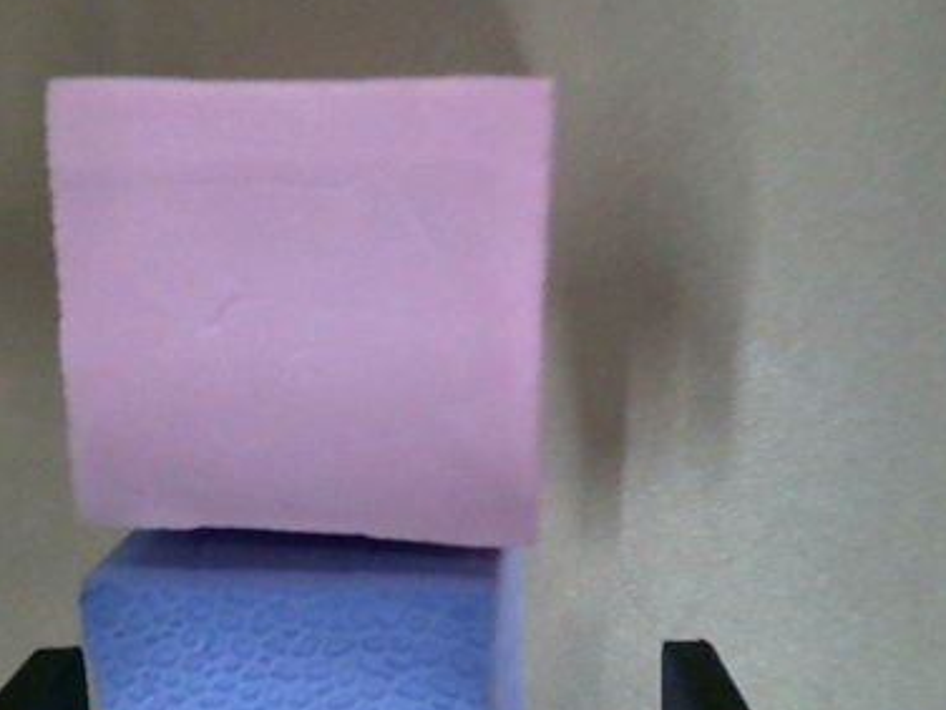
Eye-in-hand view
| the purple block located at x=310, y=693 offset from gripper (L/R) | 0.7 centimeters to the left |
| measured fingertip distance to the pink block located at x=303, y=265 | 7.8 centimeters |
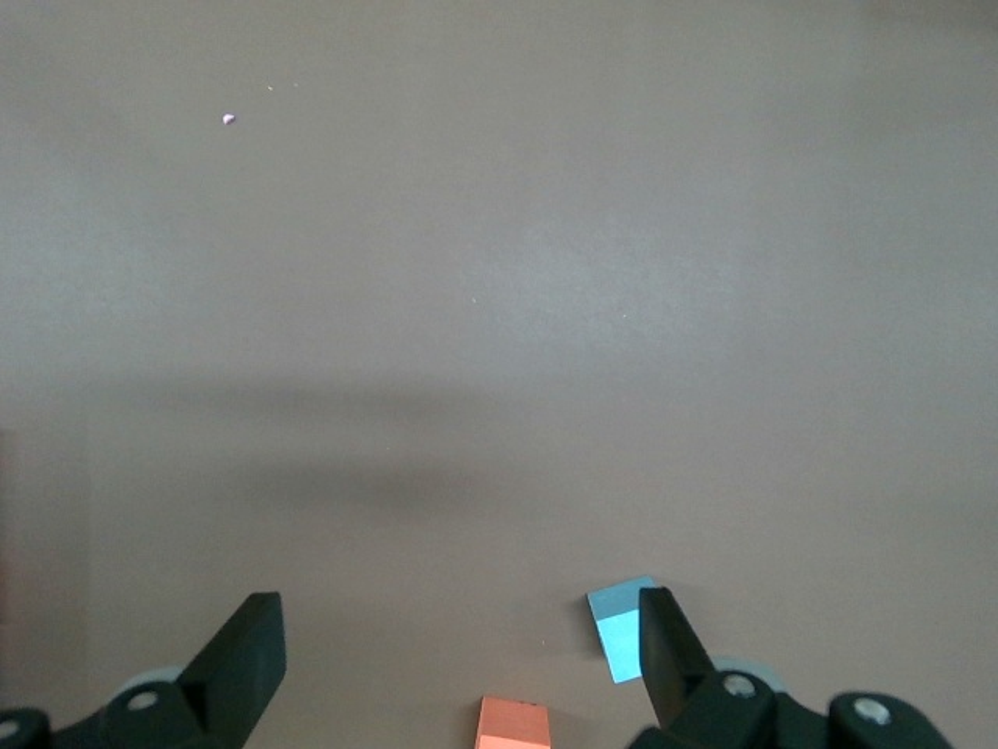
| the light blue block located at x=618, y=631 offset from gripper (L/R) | 11.2 centimeters to the right |
